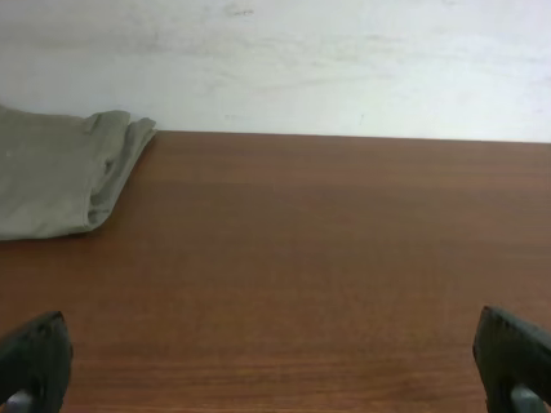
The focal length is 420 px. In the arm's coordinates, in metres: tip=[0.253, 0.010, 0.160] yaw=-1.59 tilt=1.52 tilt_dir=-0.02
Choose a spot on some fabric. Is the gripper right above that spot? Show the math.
Fabric: pixel (7, 174)
Going straight down, the gripper lands: below the image
Offset right in the image ≈ -0.278 m
Offset up in the image ≈ 0.321 m
Image right, in the arm's axes = (cos(yaw), sin(yaw)) = (cos(-1.59), sin(-1.59)) = (-0.019, -1.000)
Image up, in the arm's axes = (-sin(yaw), cos(yaw)) = (1.000, -0.019)
Move = offset right · image right + offset up · image up = -0.278 · (-0.019, -1.000) + 0.321 · (1.000, -0.019) = (0.326, 0.272) m
New position = tip + move = (0.253, 0.010) + (0.326, 0.272) = (0.579, 0.282) m
Distance to move = √(0.326² + 0.272²) = 0.425 m
Lined up (within 0.02 m)? 0.425 ≥ 0.02, so no
